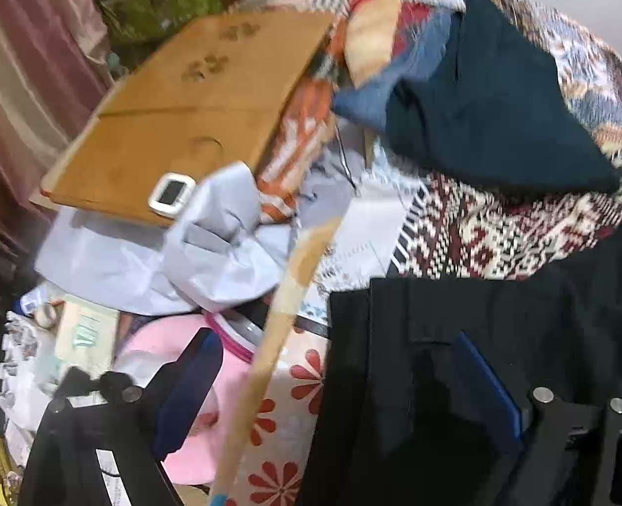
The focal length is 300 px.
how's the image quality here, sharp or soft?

It's a bit soft and low-res, but the main items are still easy to make out.

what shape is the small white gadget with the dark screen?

rounded rectangle

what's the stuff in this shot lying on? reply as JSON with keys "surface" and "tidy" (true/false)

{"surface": "layered patterned fabrics", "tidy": false}

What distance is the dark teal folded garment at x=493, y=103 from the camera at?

24.5 centimetres

